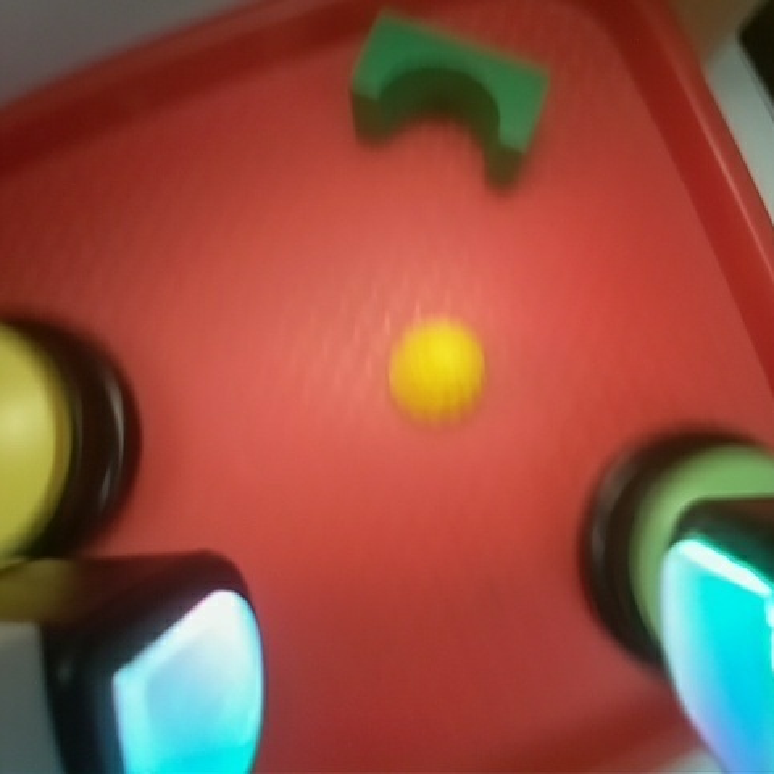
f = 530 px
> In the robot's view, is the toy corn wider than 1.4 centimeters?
Yes
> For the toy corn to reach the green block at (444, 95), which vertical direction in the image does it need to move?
up
